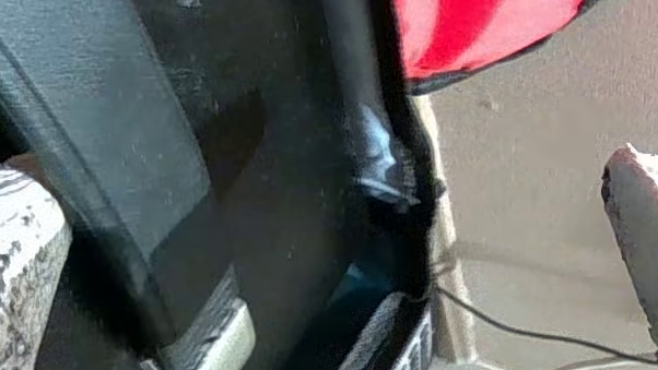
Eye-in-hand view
The spot at (513, 253) has a depth from the camera of 546 mm.
The spot at (247, 91) has a depth from the camera of 179 mm.
The spot at (241, 200) has a depth from the camera of 184 mm.
The spot at (579, 49) has a depth from the camera of 356 mm.
